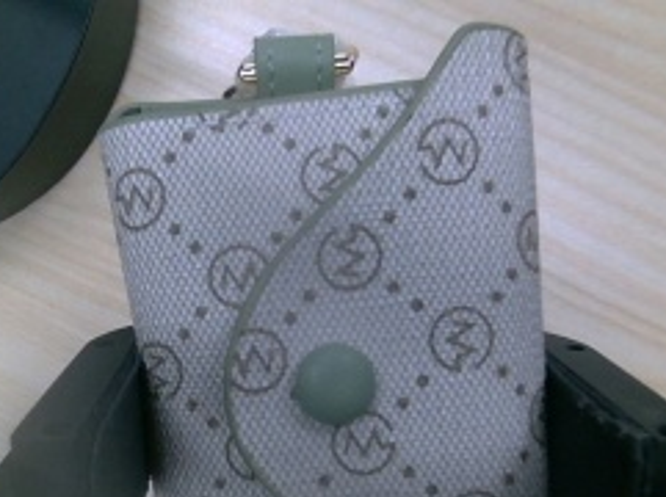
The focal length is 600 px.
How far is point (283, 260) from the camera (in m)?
0.076
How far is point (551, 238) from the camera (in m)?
0.168
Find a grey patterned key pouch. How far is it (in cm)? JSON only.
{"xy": [324, 211], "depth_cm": 7.4}
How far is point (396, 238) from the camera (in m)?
0.074
